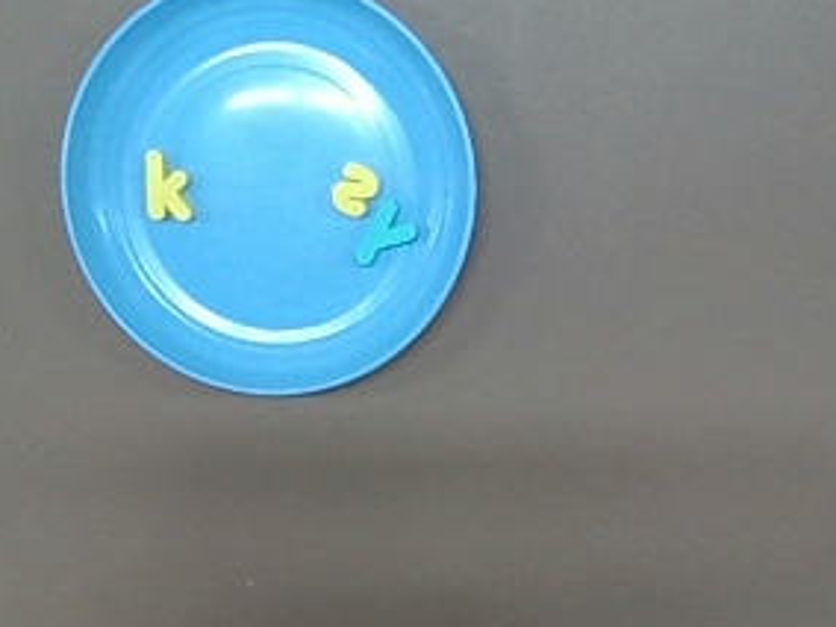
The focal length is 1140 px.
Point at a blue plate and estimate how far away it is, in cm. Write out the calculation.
Position in the image: (266, 151)
Edge pixels: (63, 181), (475, 181)
Size in pixels = 475 - 63 = 412 px
Actual size ~ 19.7 cm
Depth = focal length * actual size / size in pixels = 1140 * 19.7 / 412 = 54.5 cm
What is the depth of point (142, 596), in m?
0.618
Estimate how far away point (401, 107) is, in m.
0.543
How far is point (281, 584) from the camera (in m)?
0.614
